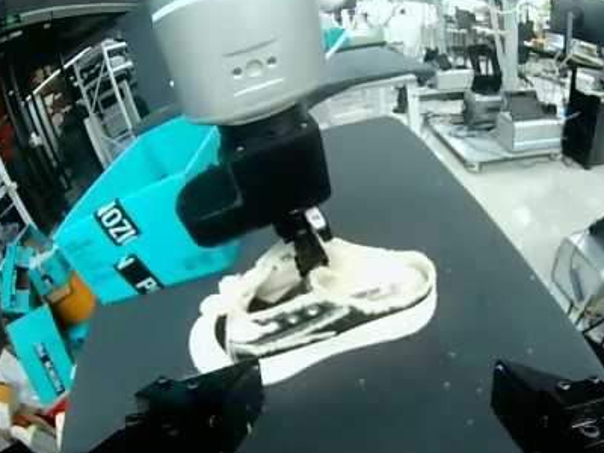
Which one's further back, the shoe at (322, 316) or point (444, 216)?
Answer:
point (444, 216)
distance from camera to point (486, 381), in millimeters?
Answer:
223 millimeters
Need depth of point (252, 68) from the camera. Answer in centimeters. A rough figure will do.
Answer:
15 centimeters
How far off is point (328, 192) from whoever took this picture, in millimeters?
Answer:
224 millimeters
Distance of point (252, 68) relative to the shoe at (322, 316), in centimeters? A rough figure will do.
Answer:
19 centimeters
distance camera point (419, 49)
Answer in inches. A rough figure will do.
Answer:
150 inches
